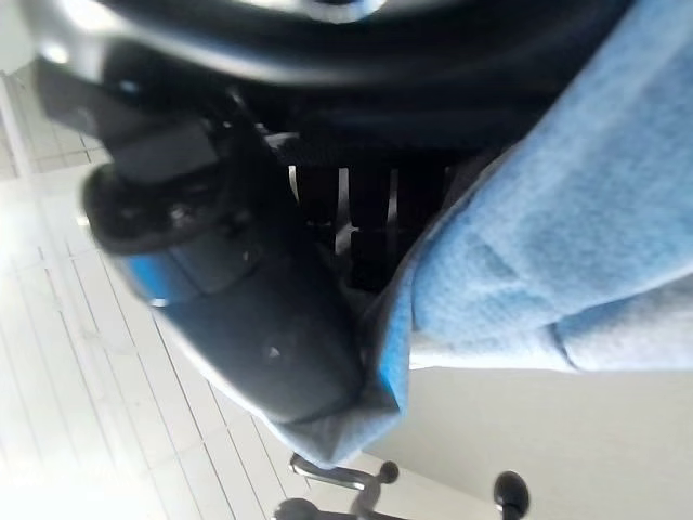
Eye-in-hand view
**How far into the scene is point x=534, y=106, counting from the camera (cm)? Roughly is fine. Digits only.**
6

**Find the depth of point x=445, y=335. Report lengths in cm. Roughly is fine. Digits only.**
7

**Estimate how far from the lens point x=94, y=74 is. Report lengths in cm. Roughly is fine. Digits only.**
5

**How far from point x=94, y=74 is point x=534, y=106 (cm)? Roughly is fine. Digits only.**
7

**how far away is point x=252, y=250 from the camera in this shot
Report lengths in cm. Roughly is fine. Digits only.**
6

**Distance of point x=262, y=314 from the lens (cm)? Roughly is fine. Digits only.**
6

